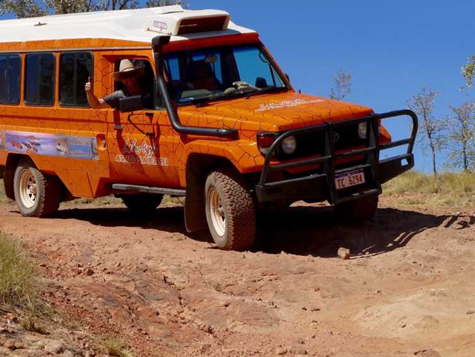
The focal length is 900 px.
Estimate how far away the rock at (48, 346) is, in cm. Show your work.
Endpoints: (37, 347), (65, 347)
Real size: about 18.9 cm
Size in the image = 65 - 37 = 28 px
Distance from the camera = focal length * real size / size in the image = 900 * 18.9 / 28 = 607.5 cm
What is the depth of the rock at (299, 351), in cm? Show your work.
Endpoints: (289, 352), (306, 350)
Real size: about 13.1 cm
Size in the image = sqrt((306 - 289)^2 + (352 - 350)^2) = 17 px
Distance from the camera = focal length * real size / size in the image = 900 * 13.1 / 17 = 693.5 cm
